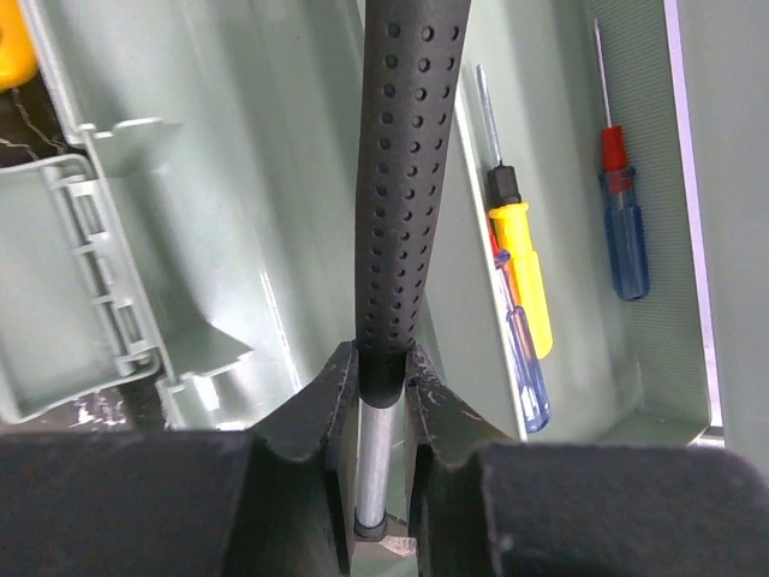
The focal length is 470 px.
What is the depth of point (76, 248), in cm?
17.6
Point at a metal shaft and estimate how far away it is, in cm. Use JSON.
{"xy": [478, 69], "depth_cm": 22.2}
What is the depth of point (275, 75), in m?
0.309
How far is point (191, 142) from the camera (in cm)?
28.3
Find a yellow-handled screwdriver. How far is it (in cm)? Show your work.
Pixel: (508, 216)
Endpoints: (479, 65), (537, 356)
Size in pixels = sqrt((537 - 479)^2 + (356 - 65)^2) = 297 px
Actual size ≈ 14.5 cm
Depth = focal length * actual size / size in pixels = 470 * 14.5 / 297 = 22.9 cm
